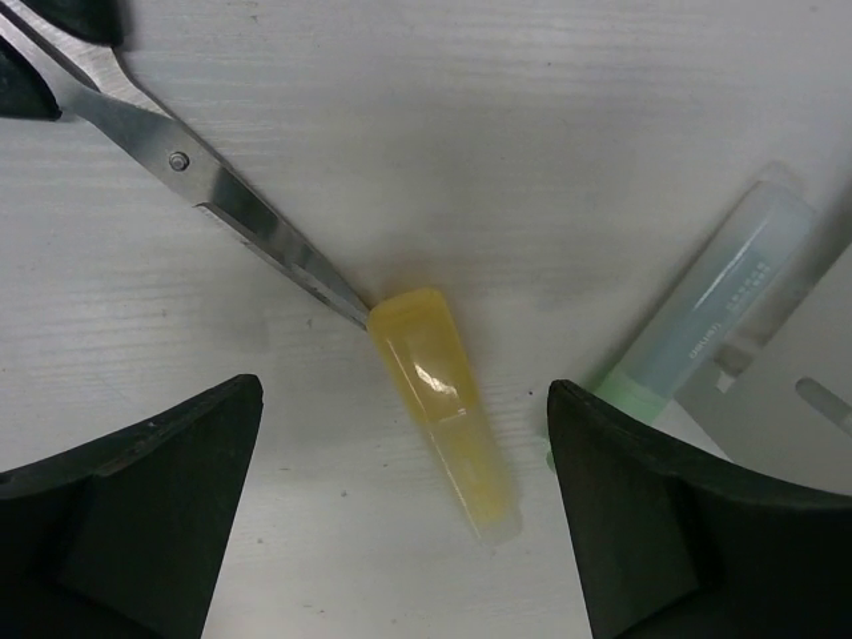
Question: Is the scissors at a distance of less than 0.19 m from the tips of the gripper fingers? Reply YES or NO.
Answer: YES

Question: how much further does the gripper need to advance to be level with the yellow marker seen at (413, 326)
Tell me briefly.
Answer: About 0.010 m.

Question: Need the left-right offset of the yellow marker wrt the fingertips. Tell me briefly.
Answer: Looks like 0.003 m right.

